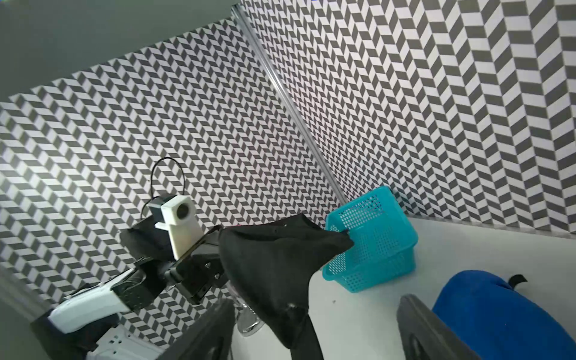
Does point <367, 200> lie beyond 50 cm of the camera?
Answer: yes
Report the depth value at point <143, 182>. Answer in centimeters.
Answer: Maybe 67.5 cm.
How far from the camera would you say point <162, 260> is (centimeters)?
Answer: Estimated at 31.2 cm.
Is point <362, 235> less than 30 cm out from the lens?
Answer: no
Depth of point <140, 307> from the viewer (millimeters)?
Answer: Its depth is about 321 mm.
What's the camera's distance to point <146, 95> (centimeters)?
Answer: The depth is 67.5 cm.
